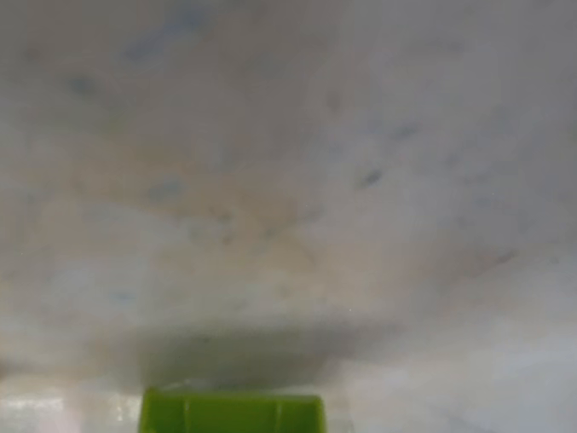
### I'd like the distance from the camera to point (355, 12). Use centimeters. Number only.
3.5

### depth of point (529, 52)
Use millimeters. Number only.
41

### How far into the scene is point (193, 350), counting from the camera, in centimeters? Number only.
8.7

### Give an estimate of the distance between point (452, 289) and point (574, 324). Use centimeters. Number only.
3.8

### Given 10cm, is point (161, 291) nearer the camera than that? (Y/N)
Y.

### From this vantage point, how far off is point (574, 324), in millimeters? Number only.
106

